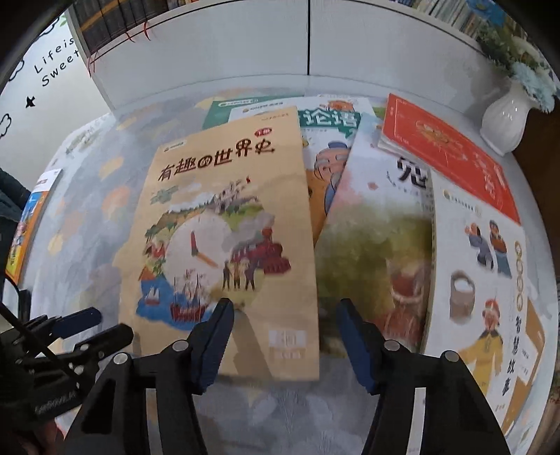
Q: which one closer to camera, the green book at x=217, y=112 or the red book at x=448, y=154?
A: The red book
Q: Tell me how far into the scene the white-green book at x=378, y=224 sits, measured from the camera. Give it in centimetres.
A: 13.7 cm
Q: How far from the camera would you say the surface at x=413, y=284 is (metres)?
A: 0.118 m
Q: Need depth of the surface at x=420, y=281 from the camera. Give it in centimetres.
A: 11.8 cm
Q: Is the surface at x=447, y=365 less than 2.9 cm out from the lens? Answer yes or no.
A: No
